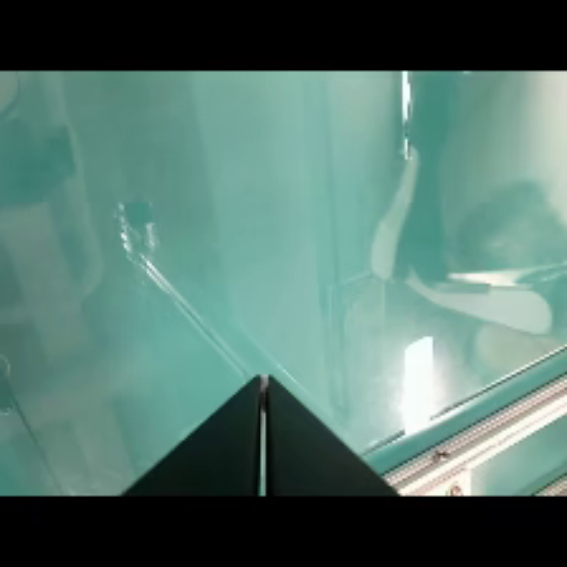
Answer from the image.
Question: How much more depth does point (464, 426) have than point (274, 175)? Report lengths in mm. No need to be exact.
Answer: 155mm

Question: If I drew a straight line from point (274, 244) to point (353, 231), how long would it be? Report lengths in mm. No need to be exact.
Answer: 50mm

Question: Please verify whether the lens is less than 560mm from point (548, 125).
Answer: yes

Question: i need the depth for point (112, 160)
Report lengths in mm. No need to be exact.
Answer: 272mm

